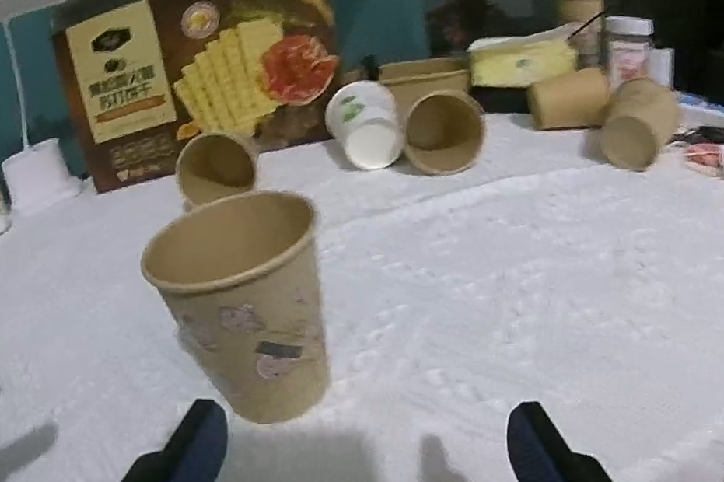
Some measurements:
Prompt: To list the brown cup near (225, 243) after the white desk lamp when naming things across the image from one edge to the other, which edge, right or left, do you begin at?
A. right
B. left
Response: B

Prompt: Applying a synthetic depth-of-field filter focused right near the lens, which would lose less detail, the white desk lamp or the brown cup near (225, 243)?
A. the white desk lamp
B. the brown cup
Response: B

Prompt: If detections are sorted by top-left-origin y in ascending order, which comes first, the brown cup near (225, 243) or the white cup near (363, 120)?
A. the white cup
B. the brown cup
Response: A

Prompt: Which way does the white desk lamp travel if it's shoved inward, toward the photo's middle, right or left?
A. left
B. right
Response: B

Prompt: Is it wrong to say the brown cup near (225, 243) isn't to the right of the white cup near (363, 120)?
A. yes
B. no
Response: B

